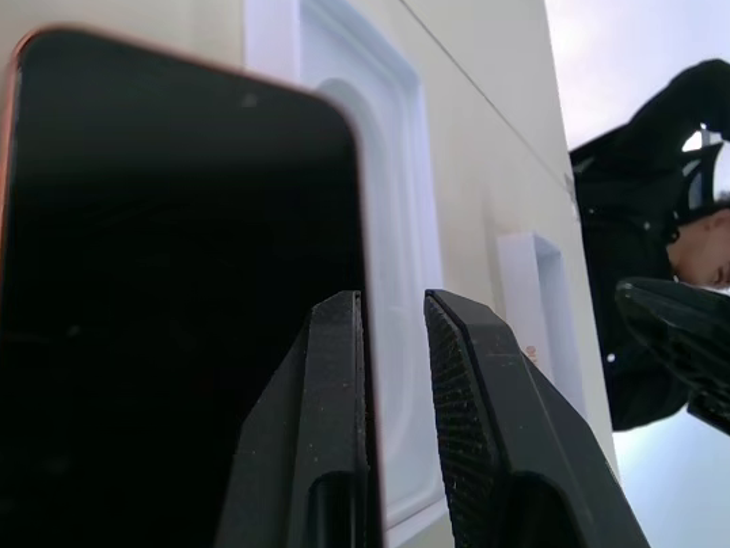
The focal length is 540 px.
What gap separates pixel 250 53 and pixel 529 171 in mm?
394

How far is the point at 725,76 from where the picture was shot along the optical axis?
2.902 feet

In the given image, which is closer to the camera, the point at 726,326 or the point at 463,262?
the point at 726,326

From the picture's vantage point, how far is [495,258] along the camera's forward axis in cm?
35.4

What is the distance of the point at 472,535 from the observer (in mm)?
66

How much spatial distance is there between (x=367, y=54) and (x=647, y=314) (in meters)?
0.15

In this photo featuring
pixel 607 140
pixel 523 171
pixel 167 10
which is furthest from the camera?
pixel 607 140

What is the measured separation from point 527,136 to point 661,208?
0.55 metres

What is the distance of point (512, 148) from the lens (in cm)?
44.3

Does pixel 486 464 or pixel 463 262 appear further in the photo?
pixel 463 262

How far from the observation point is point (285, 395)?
0.219 ft

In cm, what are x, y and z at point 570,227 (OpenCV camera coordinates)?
(29.0, -6.7, 76.3)

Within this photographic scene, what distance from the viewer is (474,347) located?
74 mm

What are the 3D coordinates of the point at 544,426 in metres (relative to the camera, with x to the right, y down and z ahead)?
(0.021, 0.018, 0.064)

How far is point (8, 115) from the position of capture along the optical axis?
86 mm

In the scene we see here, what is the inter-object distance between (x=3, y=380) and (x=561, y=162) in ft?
2.65

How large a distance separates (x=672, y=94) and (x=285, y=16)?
3.169ft

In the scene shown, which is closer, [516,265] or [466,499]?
[466,499]

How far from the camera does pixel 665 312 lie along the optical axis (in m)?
0.19

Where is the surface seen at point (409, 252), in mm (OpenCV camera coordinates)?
(18, -9, 224)

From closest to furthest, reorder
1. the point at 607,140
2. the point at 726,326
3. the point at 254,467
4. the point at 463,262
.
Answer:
the point at 254,467 < the point at 726,326 < the point at 463,262 < the point at 607,140

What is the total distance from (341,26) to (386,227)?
7.8cm

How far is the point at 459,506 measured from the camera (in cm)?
7.1
